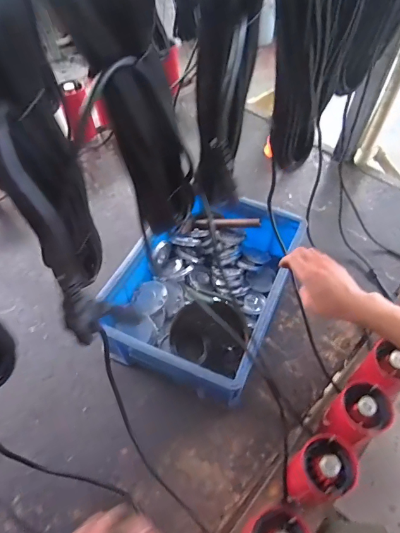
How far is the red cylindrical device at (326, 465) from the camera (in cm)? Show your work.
Edges: (322, 433), (322, 504)
Actual span ≈ 10.9 cm
Apparent span = 504 − 433 = 71 px
Focal length ≈ 370 px
Depth = focal length × actual span / apparent span = 370 × 10.9 / 71 = 56.8 cm
